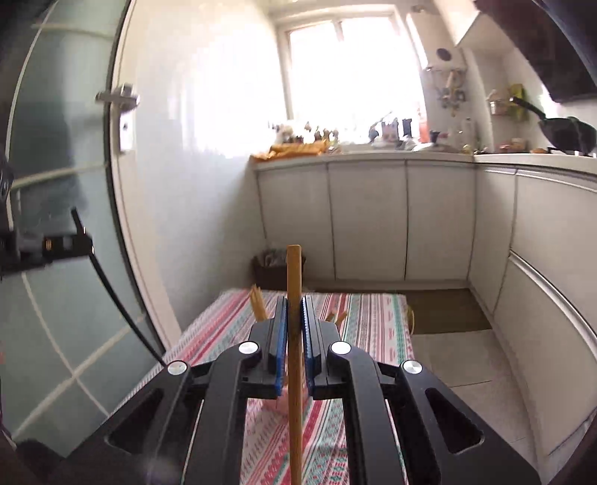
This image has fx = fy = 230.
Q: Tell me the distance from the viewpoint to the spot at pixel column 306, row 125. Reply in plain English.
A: From the look of it, the spot at pixel column 306, row 125 is 162.8 centimeters from the camera.
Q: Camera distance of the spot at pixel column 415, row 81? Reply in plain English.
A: The camera sees the spot at pixel column 415, row 81 at a depth of 124.7 centimeters.
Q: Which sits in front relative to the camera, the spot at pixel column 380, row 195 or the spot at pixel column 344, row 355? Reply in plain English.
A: Of the spot at pixel column 344, row 355 and the spot at pixel column 380, row 195, the one nearer the lens is the spot at pixel column 344, row 355.
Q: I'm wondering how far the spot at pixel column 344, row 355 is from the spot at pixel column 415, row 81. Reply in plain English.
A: The vector from the spot at pixel column 415, row 81 to the spot at pixel column 344, row 355 has a length of 198.7 centimeters.
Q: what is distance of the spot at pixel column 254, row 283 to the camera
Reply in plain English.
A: Looking through the camera, the spot at pixel column 254, row 283 is about 123.7 centimeters away.
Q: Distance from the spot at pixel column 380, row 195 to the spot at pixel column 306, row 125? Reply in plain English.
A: Measured point to point, the spot at pixel column 306, row 125 and the spot at pixel column 380, row 195 are 94.0 centimeters apart.
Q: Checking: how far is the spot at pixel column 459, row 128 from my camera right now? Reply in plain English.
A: The spot at pixel column 459, row 128 has a depth from the camera of 116.7 centimeters.
